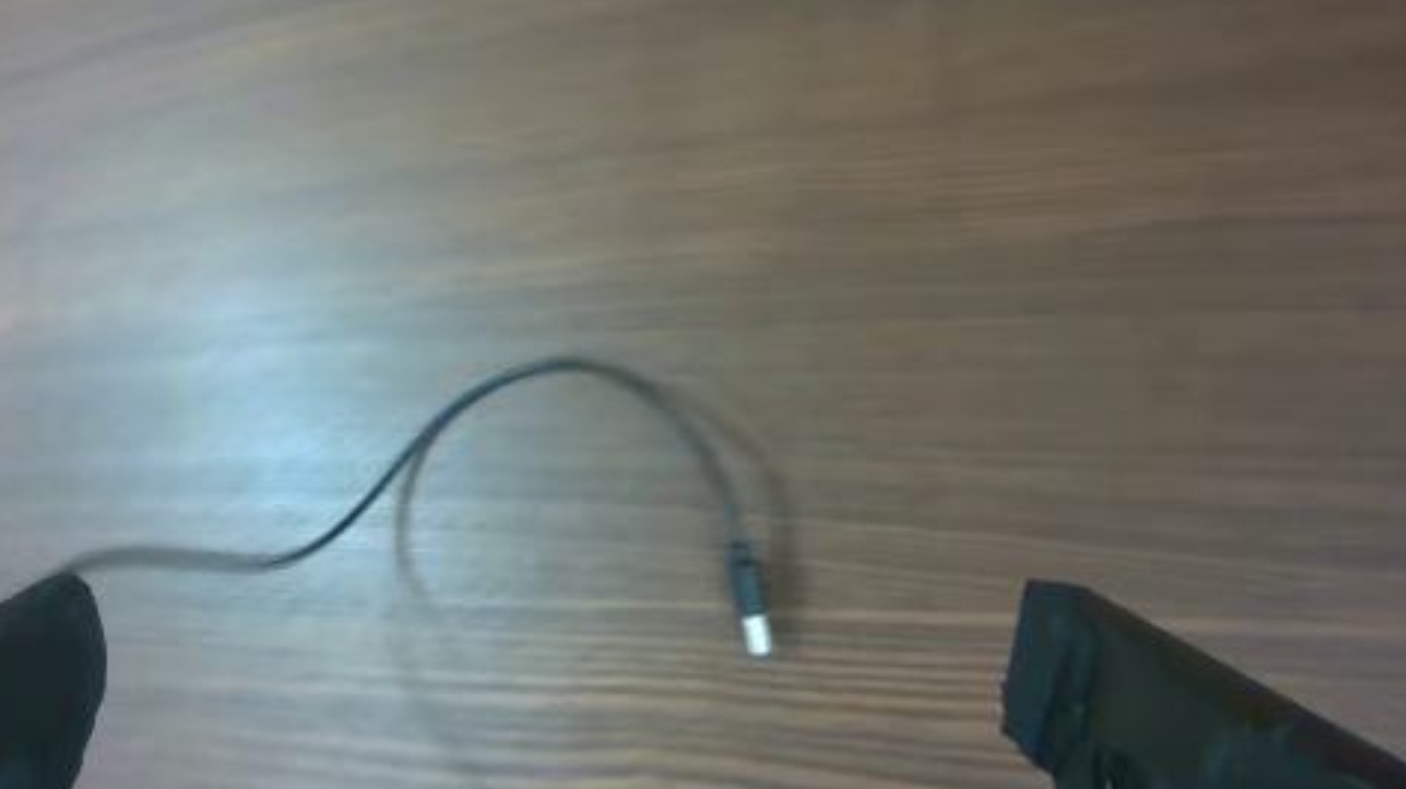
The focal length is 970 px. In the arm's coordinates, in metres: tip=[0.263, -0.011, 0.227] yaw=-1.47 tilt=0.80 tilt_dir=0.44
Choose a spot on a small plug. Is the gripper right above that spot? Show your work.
Small plug: pixel (754, 630)
Going straight down, the gripper lands at: (813, 605)
Error right in the image ≈ -0.020 m
Error up in the image ≈ -0.008 m
Image right, in the arm's axes = (cos(yaw), sin(yaw)) = (cos(-1.47), sin(-1.47)) = (0.101, -0.995)
Image up, in the arm's axes = (-sin(yaw), cos(yaw)) = (0.995, 0.101)
Move = error right · image right + error up · image up = -0.020 · (0.101, -0.995) + (-0.008) · (0.995, 0.101) = (-0.010, 0.019) m
New position = tip + move = (0.263, -0.011) + (-0.010, 0.019) = (0.253, 0.008) m
Distance to move = √((-0.010)² + 0.019²) = 0.021 m
Lined up (within 0.02 m)? 0.021 ≥ 0.02, so no
